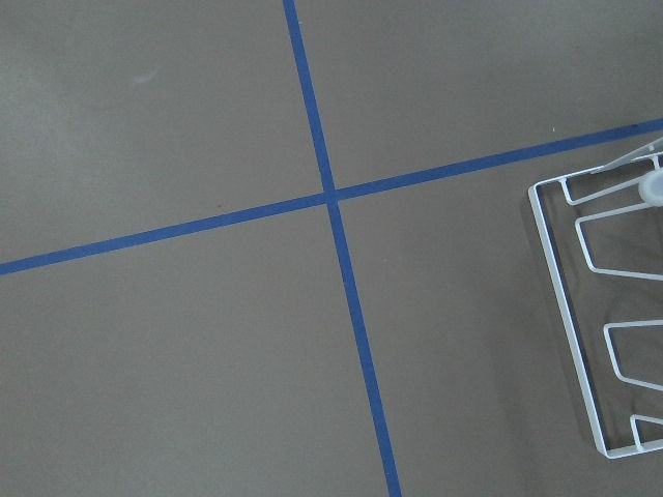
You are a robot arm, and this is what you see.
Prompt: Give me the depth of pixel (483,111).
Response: About 42.0 centimetres.

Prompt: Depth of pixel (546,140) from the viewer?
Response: About 41.5 centimetres.

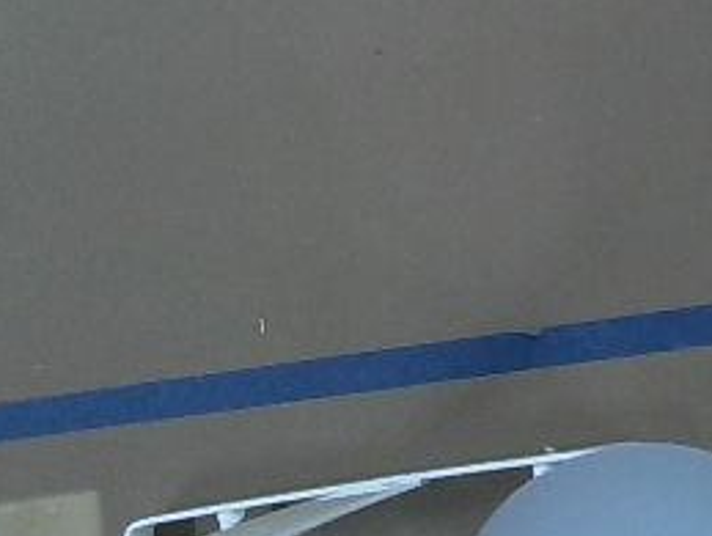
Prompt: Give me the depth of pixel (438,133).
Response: About 33.1 centimetres.

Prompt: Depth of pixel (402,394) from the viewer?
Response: About 32.8 centimetres.

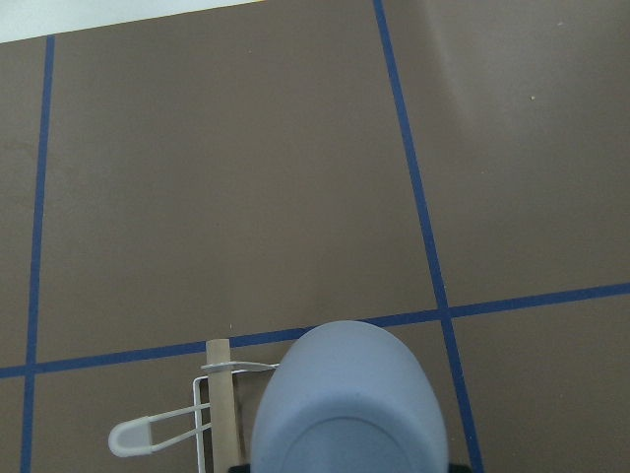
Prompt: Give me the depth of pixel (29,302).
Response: About 46.7 centimetres.

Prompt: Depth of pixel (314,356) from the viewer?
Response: About 16.5 centimetres.

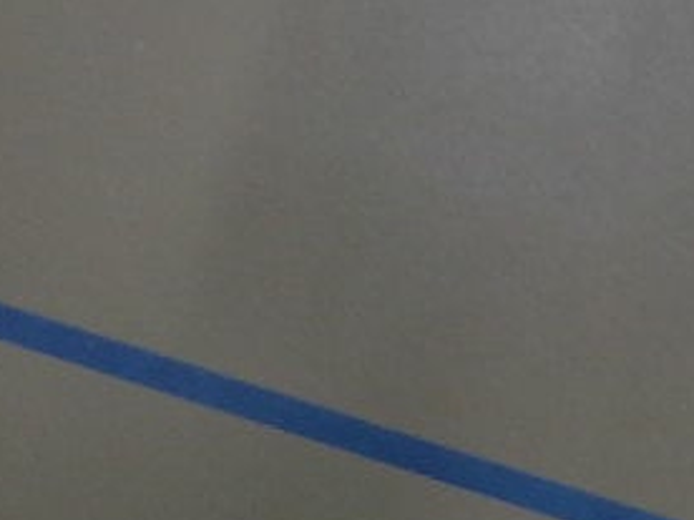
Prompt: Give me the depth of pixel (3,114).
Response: About 35.7 centimetres.

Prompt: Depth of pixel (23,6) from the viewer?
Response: About 36.3 centimetres.

